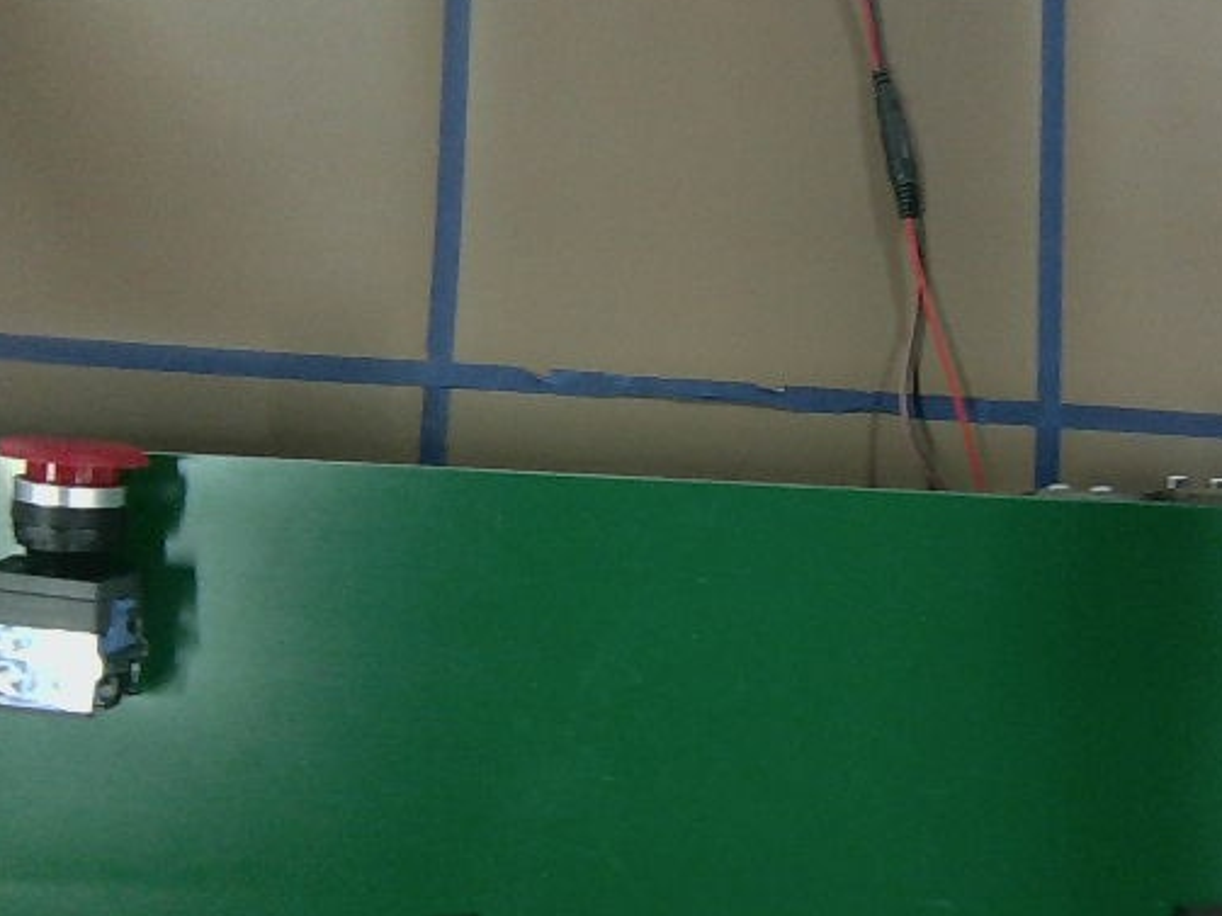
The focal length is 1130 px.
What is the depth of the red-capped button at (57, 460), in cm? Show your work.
Actual span: about 4.3 cm
Edge pixels: (0, 456), (140, 467)
Span in the image = sqrt((140 - 0)^2 + (467 - 456)^2) = 140 px
Depth = focal length * actual span / span in the image = 1130 * 4.3 / 140 = 34.7 cm
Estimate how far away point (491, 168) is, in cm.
43.1
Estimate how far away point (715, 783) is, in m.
0.35
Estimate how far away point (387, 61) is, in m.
0.43
